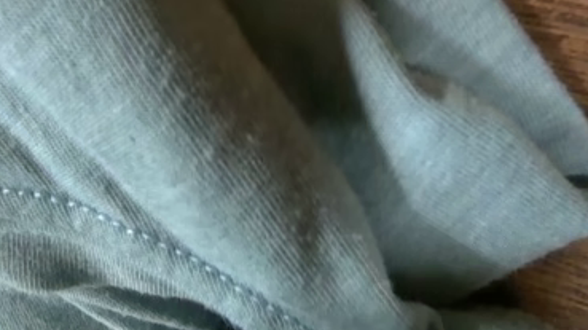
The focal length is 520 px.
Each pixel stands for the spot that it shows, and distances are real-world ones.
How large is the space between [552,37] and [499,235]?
0.096 feet

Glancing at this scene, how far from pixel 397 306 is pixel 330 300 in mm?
10

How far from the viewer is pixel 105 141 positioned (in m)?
0.080

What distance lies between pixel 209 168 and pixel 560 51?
0.050 metres

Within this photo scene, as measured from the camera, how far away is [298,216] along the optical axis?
0.077 m

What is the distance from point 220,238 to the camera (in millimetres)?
78

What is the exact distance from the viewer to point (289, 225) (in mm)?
77

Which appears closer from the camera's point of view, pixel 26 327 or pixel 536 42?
pixel 536 42

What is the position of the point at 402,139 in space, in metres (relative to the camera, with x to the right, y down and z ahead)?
(0.016, -0.004, 0.078)

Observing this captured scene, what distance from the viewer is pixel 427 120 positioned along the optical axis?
0.076 metres

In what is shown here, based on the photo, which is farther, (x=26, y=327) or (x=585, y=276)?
(x=26, y=327)

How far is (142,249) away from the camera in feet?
0.286

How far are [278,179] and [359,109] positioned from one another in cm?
1.7

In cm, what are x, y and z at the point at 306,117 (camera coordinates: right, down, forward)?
(0.2, -0.8, 8.3)

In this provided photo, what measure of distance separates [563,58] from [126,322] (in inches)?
3.51

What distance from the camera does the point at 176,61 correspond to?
0.073 metres

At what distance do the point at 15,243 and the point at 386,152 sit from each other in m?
0.072

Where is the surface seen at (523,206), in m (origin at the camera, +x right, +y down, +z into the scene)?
(0.033, 0.006, 0.077)

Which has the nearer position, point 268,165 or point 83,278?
point 268,165

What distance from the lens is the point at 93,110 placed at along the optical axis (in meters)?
0.078

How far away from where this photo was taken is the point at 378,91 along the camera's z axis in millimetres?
77
